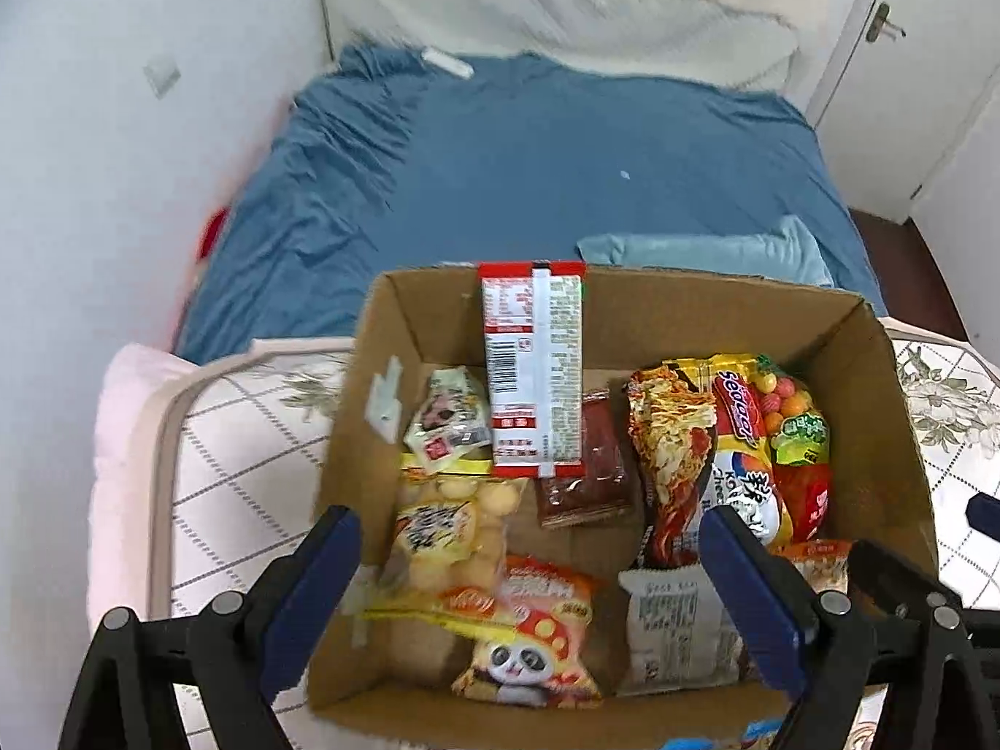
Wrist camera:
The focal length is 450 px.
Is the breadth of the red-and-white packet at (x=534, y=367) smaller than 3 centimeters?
no
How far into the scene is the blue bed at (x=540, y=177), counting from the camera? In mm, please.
about 897 millimeters
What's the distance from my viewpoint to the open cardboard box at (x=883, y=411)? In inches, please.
about 9.0 inches
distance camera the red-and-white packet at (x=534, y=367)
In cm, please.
about 27.0 centimeters
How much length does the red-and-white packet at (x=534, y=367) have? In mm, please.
about 137 millimeters
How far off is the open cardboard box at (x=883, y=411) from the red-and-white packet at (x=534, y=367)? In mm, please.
about 238 millimeters
